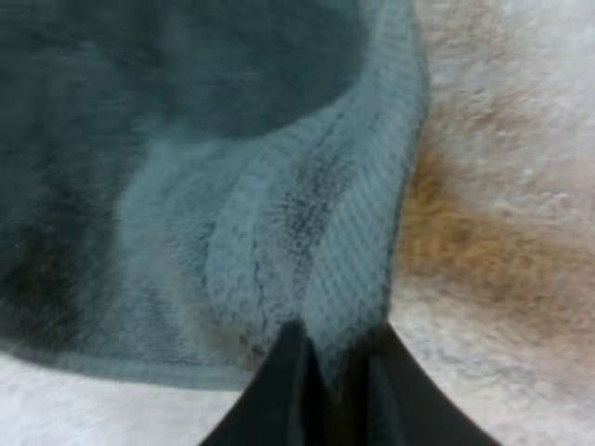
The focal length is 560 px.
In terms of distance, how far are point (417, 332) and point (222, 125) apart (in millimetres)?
136

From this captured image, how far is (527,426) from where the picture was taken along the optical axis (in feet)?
0.78

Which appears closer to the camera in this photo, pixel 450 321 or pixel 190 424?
pixel 450 321

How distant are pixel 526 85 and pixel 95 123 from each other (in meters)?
0.21

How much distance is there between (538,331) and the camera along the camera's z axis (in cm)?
23.2

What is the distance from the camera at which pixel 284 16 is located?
0.833 ft

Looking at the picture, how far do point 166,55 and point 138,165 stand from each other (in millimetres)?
58

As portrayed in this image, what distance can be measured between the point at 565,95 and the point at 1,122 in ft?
0.93

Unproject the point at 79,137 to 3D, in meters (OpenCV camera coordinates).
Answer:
(-0.120, -0.050, 0.306)

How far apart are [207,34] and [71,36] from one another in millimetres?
79

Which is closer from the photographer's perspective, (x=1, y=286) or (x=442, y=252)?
(x=442, y=252)

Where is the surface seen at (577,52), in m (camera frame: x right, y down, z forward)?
(0.105, -0.069, 0.219)

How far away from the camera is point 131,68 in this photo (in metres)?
0.29

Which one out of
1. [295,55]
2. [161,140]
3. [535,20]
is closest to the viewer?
[535,20]

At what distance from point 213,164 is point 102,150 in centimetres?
6.7

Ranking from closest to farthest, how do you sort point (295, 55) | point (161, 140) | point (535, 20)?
point (535, 20) → point (295, 55) → point (161, 140)

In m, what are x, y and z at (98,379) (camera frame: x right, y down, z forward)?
(-0.111, 0.080, 0.309)

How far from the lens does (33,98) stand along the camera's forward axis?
0.31m

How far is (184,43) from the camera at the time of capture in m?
0.28

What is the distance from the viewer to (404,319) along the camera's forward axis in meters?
0.25

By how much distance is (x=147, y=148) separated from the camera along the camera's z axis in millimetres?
296

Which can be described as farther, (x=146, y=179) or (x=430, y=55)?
(x=146, y=179)

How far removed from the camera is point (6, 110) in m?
0.31
